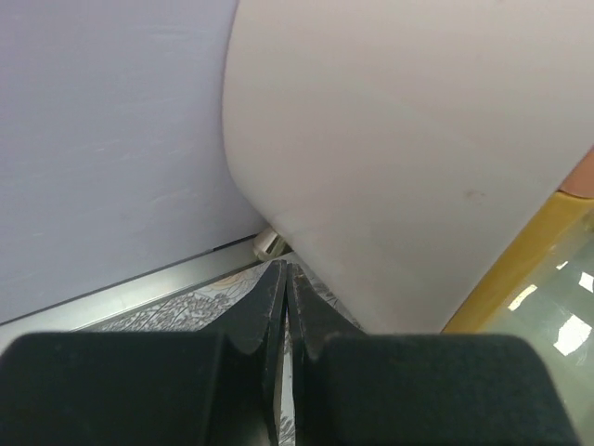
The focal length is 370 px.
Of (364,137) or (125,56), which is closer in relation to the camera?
(364,137)

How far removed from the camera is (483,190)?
0.344ft

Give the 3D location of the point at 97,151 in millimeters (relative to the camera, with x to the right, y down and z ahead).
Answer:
(-95, -37, 179)

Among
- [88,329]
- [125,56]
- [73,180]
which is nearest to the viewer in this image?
[125,56]

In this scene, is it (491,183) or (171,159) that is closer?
(491,183)

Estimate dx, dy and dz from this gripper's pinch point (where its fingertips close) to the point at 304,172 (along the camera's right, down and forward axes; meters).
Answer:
(0.008, -0.043, 0.019)

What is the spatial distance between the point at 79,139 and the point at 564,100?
0.607 feet

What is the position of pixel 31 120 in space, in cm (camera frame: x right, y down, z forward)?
(-10.9, -4.5, 15.1)

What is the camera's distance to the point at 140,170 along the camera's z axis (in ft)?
0.66

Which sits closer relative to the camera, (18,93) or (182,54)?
(18,93)

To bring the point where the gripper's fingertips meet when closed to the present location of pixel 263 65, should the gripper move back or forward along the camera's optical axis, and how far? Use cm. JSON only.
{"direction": "forward", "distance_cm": 2.3}

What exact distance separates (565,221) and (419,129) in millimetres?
49

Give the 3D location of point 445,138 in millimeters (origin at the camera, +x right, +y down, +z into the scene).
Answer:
(48, -27, 112)

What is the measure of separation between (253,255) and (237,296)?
45mm

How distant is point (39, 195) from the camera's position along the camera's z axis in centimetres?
17.4

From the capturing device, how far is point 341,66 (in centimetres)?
13.9

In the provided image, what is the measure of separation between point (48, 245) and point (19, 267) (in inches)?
0.71

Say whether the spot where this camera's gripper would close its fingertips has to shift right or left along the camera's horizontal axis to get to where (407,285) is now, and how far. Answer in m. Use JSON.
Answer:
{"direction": "right", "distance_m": 0.046}

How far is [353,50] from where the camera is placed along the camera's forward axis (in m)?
0.13

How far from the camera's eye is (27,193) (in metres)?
0.17

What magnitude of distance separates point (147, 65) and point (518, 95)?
0.496 feet

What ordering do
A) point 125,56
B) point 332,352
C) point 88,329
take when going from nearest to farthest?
1. point 332,352
2. point 125,56
3. point 88,329

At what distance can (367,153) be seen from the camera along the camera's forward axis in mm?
137

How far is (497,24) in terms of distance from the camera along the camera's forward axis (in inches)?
3.89

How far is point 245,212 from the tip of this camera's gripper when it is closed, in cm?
13.5

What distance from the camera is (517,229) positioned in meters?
0.10

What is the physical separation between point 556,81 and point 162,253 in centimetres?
23.0
